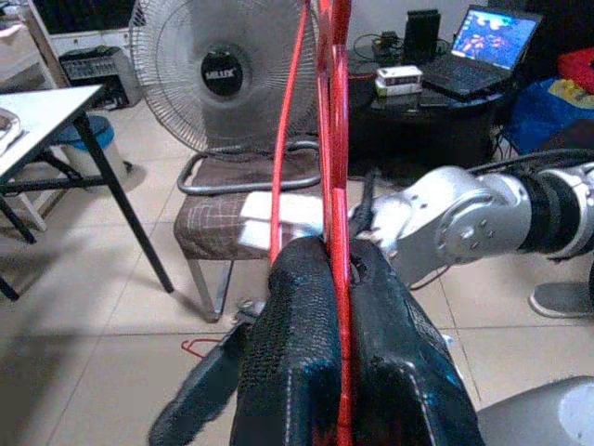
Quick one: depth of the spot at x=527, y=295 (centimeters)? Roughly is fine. Looks like 122cm.
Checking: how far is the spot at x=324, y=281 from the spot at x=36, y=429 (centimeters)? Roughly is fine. They're about 127cm apart.
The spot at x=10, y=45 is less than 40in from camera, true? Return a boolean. False
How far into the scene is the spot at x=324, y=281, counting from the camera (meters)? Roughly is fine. The camera is 0.07m from the spot at x=324, y=281.
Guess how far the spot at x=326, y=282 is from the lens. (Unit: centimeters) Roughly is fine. Somewhere near 7cm.
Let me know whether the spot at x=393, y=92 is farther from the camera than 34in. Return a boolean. True
